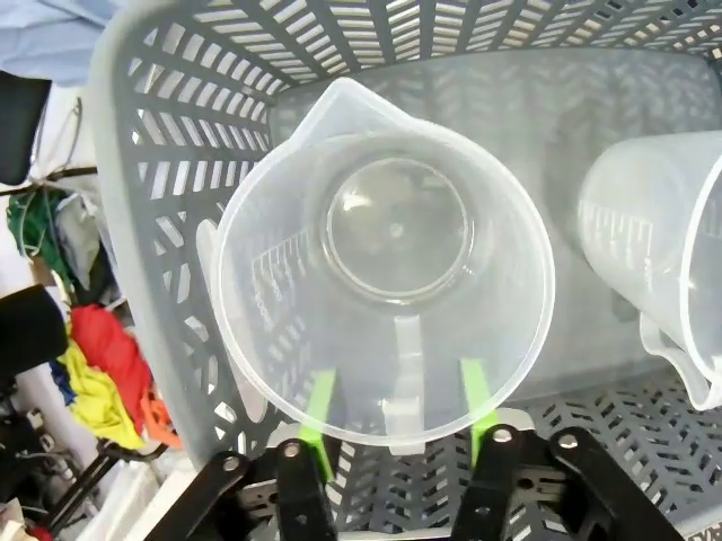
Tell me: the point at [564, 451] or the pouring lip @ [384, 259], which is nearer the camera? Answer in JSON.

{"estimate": "point at [564, 451]"}

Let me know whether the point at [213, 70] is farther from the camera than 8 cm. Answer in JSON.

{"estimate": true}

